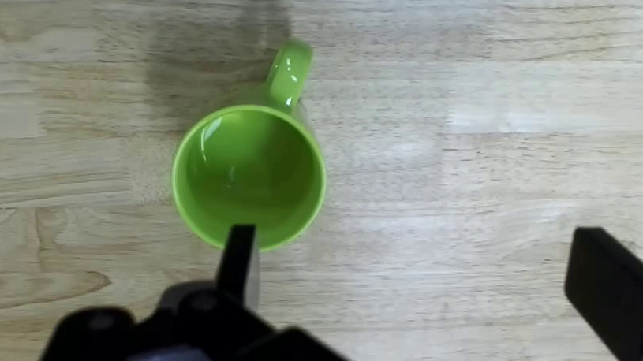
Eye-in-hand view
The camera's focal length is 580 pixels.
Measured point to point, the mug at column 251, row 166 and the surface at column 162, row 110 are 7 cm apart.
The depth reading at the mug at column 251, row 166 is 40 cm.
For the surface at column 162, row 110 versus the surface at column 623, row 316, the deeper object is the surface at column 162, row 110.
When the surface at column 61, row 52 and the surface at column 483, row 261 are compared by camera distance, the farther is the surface at column 483, row 261.
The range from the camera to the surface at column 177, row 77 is 39 cm.
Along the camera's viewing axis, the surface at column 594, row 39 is 40 cm out.
